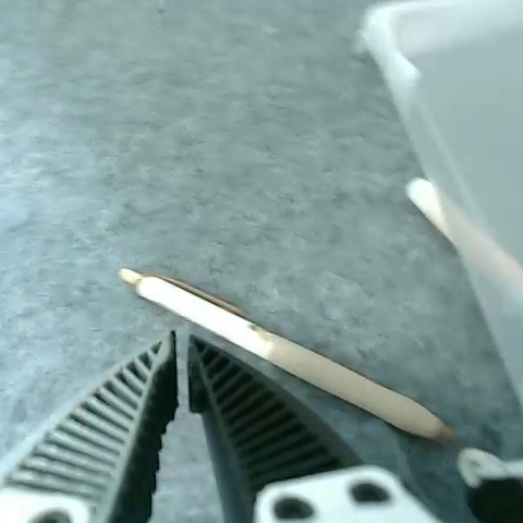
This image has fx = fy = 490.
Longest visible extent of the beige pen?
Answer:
5.4 inches
